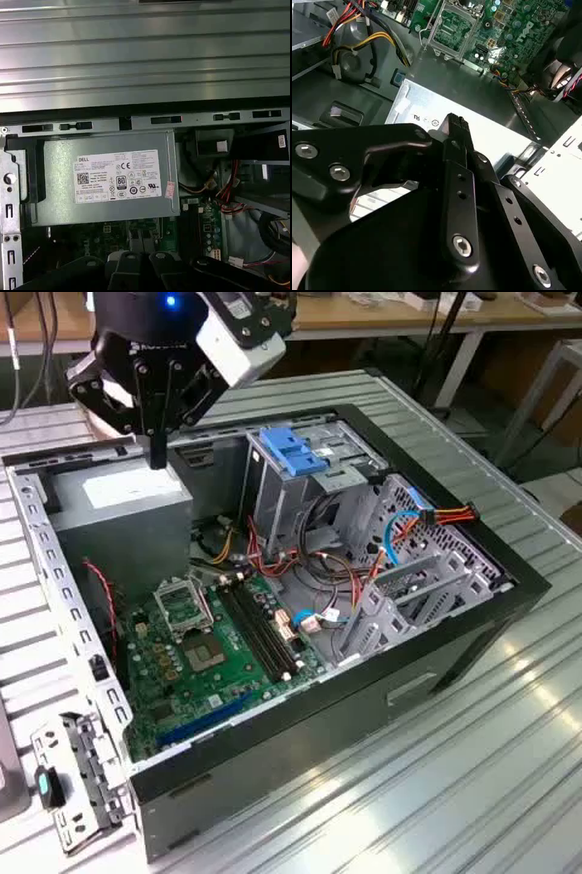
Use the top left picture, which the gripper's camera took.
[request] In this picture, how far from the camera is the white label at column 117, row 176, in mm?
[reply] About 214 millimeters.
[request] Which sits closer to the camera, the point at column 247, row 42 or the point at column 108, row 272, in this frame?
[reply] The point at column 108, row 272.
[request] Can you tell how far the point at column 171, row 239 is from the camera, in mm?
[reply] About 355 millimeters.
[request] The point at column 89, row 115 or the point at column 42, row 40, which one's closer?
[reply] The point at column 89, row 115.
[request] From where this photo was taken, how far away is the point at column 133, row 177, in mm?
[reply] About 216 millimeters.
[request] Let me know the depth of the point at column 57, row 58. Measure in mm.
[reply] About 374 millimeters.
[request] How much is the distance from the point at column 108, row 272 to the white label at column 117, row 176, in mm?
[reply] About 120 millimeters.
